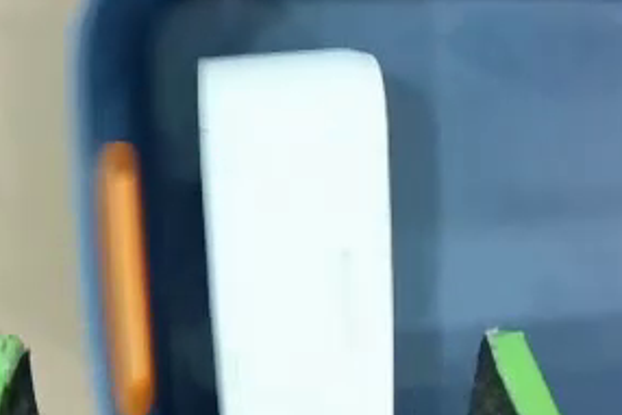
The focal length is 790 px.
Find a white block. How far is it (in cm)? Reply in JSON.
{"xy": [294, 122], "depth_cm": 20.3}
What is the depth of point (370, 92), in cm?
20.2
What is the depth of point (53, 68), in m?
0.285
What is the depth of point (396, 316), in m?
0.284
